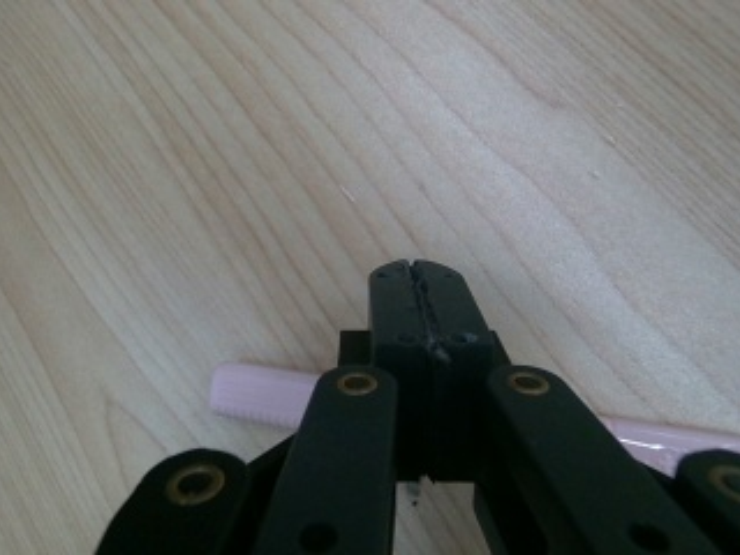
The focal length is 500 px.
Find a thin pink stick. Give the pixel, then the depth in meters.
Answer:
(253, 391), 0.119 meters

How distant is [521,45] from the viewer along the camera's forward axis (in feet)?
0.373

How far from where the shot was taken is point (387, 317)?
8.1cm

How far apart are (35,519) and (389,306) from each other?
116mm

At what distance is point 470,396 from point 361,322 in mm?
44

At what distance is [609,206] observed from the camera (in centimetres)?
10.5

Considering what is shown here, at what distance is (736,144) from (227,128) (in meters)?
0.115

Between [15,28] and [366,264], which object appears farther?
[15,28]

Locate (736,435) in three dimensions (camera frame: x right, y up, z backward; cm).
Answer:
(7.0, -3.0, -9.4)

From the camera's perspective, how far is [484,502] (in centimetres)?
7.5

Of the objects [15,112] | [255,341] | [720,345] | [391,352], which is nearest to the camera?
[391,352]

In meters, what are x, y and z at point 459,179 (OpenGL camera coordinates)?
(0.020, 0.022, -0.113)

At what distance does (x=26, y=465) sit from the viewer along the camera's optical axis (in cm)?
13.2

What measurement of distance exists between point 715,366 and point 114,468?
0.138 meters

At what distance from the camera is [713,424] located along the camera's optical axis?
0.096 metres

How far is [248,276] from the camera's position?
0.123 m

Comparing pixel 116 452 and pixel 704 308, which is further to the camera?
pixel 116 452

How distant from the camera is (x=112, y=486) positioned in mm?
125
